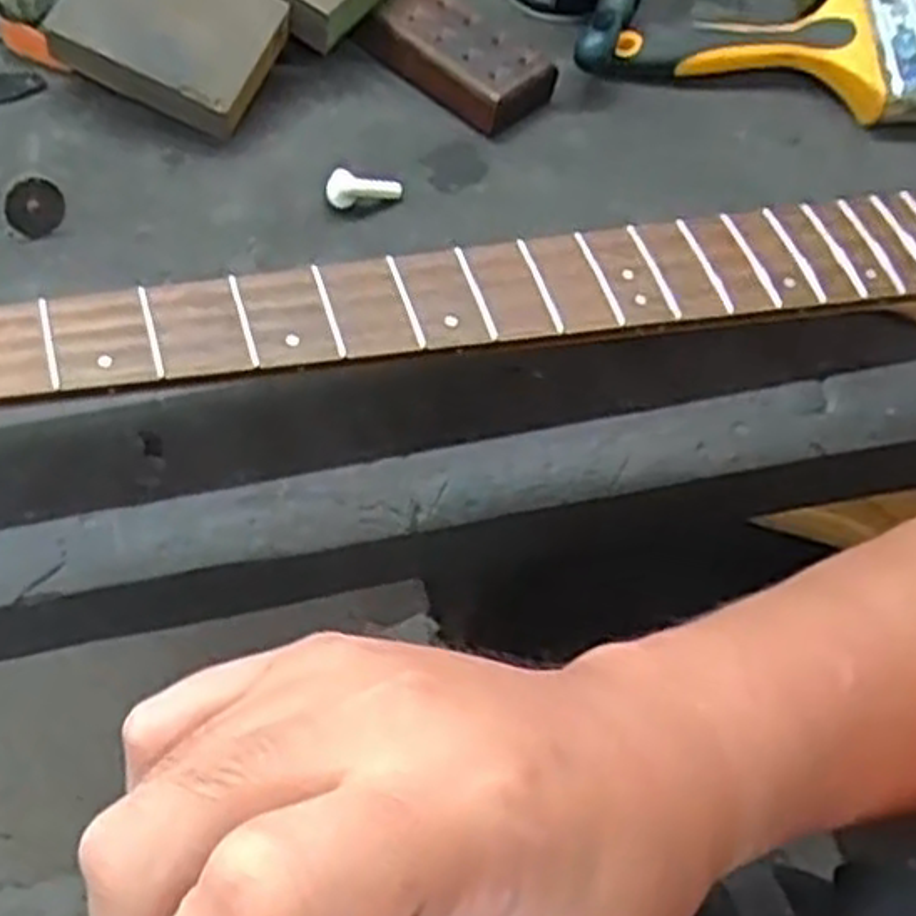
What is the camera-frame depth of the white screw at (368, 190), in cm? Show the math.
Opposite edges: (325, 184), (400, 201)
Real size parallel to the image plane: about 3.6 cm
Size in the image = sqrt((400 - 325)^2 + (201 - 184)^2) = 77 px
Focal length: about 1100 px
Depth = focal length * real size / size in the image = 1100 * 3.6 / 77 = 51.4 cm
